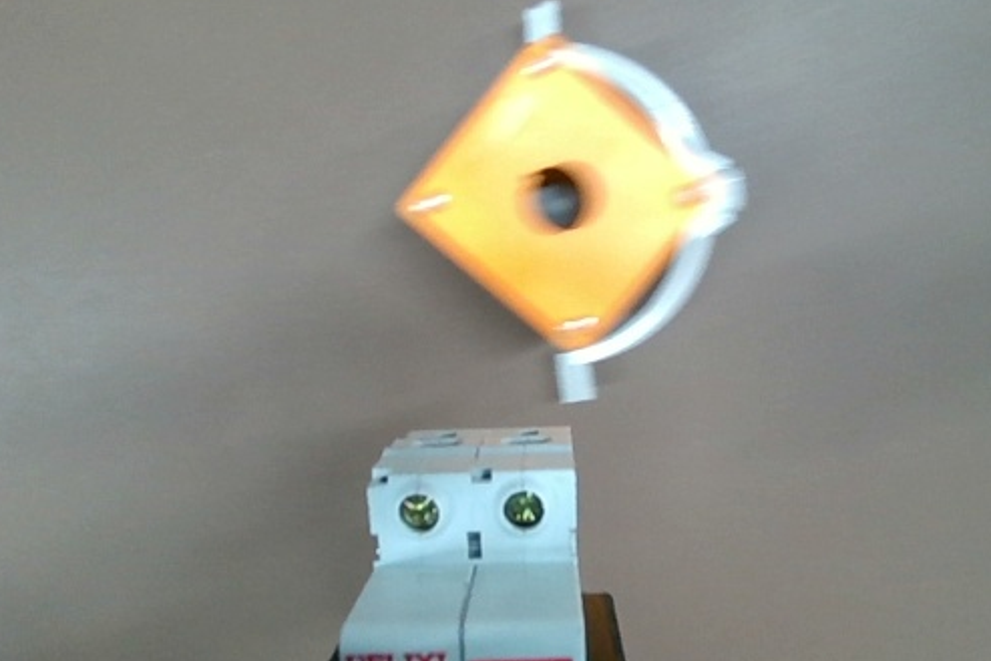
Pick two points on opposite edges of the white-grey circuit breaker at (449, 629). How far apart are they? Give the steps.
Physical span ≈ 3.6 cm
Edge pixels: (342, 632), (585, 627)
Span in the image = √((585 − 342)² + (632 − 627)²) = 243 px
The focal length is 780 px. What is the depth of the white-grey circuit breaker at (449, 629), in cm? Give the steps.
Distance from the camera = focal length × physical span / span in the image = 780 × 3.6 / 243 = 11.6 cm
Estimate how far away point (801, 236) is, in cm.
32.0
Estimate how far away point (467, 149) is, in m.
0.25
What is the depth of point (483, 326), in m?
0.33
